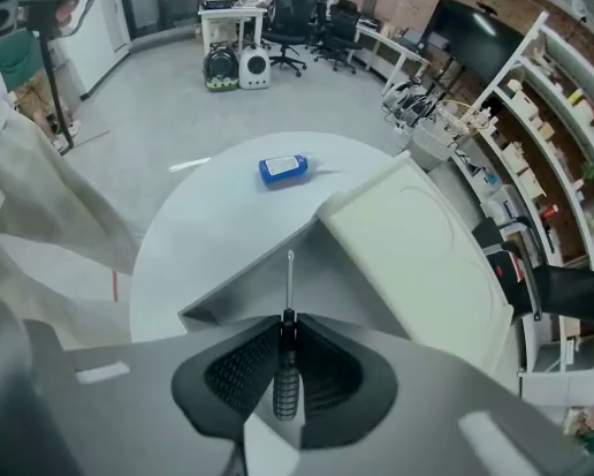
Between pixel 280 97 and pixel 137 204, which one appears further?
pixel 280 97

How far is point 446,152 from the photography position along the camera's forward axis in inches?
41.89

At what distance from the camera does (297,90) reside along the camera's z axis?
159.9 cm

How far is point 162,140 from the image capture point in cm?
100.6

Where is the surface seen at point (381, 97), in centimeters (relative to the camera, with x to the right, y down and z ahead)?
(131.7, -212.3, 207.6)

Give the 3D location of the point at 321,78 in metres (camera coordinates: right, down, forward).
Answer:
(0.364, -2.180, 1.879)

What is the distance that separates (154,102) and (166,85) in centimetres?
37.0

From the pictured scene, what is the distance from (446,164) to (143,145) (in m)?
3.11

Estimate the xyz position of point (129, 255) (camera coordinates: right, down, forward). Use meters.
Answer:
(-0.908, 0.105, 0.723)

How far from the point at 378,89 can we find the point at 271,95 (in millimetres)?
2044

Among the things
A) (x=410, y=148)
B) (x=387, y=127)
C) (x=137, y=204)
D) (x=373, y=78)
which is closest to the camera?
(x=137, y=204)

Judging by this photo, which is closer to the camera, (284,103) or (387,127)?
(284,103)

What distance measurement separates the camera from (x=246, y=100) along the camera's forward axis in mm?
1342

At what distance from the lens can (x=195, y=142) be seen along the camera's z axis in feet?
3.49

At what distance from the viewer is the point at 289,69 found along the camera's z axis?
181.9 centimetres

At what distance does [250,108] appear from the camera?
1.31 m

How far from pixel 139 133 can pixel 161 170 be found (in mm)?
557

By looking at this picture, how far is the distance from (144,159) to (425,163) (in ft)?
7.17

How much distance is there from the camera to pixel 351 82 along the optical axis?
2063 millimetres

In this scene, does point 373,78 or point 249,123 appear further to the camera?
point 373,78

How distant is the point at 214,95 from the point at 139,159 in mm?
973

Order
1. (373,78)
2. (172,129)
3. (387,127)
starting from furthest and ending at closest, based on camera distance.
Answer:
(373,78)
(387,127)
(172,129)

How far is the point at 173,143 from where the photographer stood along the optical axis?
40.11 inches
